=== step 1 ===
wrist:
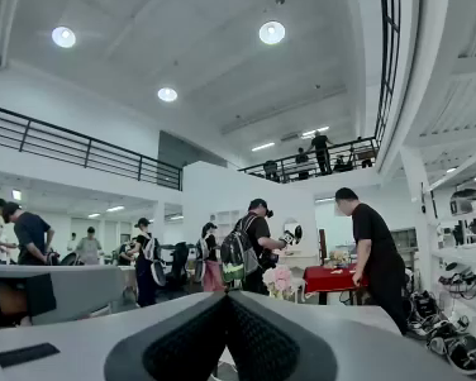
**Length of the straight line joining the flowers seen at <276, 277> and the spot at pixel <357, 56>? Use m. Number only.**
5.90

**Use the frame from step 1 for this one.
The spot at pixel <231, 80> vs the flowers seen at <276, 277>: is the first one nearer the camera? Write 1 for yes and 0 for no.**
0

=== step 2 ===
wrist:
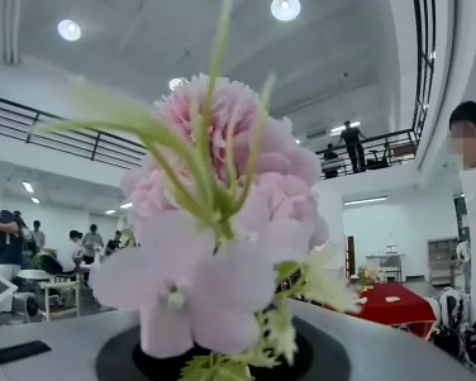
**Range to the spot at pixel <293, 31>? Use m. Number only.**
3.72

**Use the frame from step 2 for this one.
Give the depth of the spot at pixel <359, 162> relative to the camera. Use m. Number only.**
4.35

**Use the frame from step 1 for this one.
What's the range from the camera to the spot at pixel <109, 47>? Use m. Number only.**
3.51

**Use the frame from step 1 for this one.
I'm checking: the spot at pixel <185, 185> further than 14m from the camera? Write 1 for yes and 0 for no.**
0

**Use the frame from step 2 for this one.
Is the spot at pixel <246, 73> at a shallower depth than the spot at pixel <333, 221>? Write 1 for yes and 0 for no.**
0

